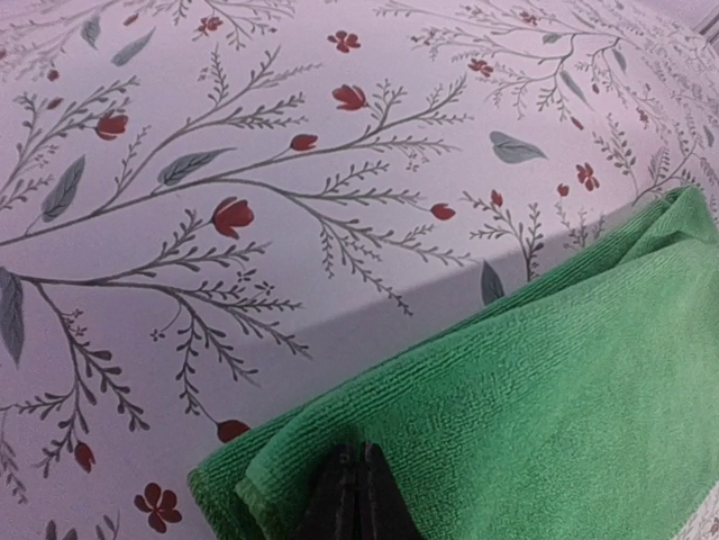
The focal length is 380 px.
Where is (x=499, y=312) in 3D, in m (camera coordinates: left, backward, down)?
(-0.053, -0.135, 0.018)

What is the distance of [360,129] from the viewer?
153 mm

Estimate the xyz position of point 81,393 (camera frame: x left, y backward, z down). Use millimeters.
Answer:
(95, -104, 44)

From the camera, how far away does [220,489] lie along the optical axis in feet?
0.31

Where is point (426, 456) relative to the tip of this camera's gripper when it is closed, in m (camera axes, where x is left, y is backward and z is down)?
(-0.022, -0.018, 0.010)

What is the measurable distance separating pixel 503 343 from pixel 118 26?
0.24 metres

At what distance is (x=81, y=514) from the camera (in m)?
0.09

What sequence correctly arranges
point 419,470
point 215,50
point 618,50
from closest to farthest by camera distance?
point 419,470
point 215,50
point 618,50

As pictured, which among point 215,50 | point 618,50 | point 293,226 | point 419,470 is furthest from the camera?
point 618,50

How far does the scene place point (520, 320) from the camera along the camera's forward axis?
0.12m

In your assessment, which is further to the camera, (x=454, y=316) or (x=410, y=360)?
(x=454, y=316)

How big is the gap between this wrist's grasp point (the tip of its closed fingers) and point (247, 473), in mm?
32

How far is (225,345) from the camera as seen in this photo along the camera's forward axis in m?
0.12

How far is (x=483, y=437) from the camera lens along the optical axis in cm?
11.5

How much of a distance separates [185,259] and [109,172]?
0.173 feet

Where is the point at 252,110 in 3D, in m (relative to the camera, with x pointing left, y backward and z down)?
(0.043, -0.148, -0.064)

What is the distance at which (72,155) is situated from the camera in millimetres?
128

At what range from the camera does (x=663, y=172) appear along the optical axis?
0.627 ft

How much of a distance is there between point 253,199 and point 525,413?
124 mm

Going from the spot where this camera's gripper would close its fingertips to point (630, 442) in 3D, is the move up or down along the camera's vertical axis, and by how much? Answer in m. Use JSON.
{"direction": "down", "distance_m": 0.021}

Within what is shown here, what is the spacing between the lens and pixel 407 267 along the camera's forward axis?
13.8 centimetres

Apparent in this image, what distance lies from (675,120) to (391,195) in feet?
0.88

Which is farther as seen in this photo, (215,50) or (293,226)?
(215,50)

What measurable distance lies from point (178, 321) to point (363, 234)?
72mm

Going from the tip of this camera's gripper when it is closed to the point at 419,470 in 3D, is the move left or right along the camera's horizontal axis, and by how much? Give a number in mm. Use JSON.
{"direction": "right", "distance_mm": 20}

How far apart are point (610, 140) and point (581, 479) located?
0.606 feet

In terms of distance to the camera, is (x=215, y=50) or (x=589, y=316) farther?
(x=215, y=50)
